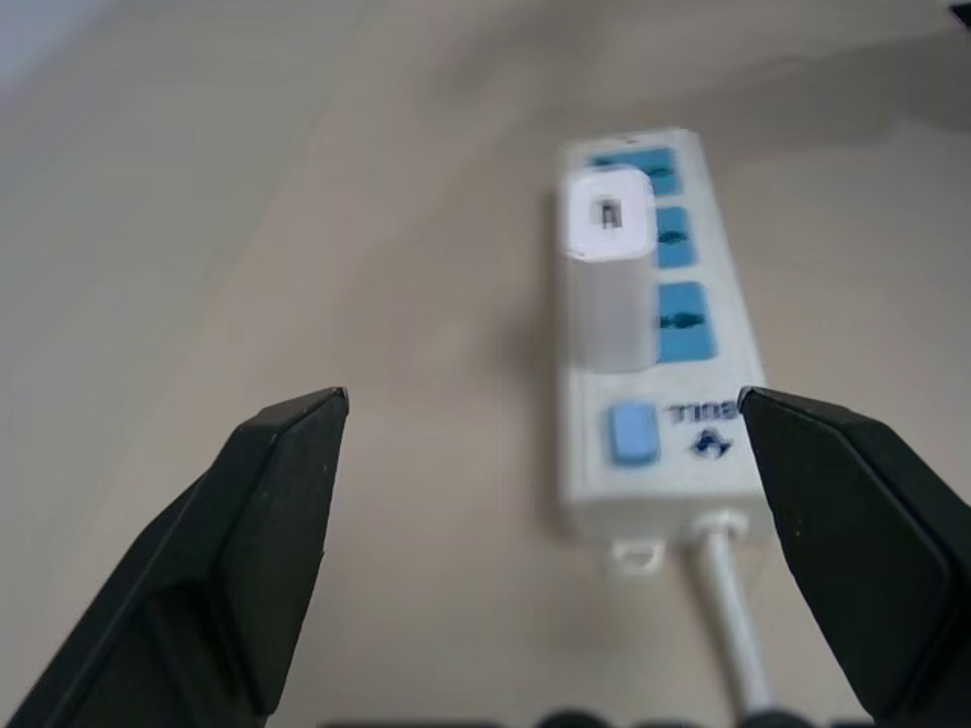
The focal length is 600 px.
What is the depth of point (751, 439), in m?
0.101
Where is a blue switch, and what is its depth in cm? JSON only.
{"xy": [631, 420], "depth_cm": 15.2}
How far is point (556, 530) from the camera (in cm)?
16.4
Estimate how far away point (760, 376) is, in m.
0.157
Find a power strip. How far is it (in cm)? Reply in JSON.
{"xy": [656, 451], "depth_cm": 14.7}
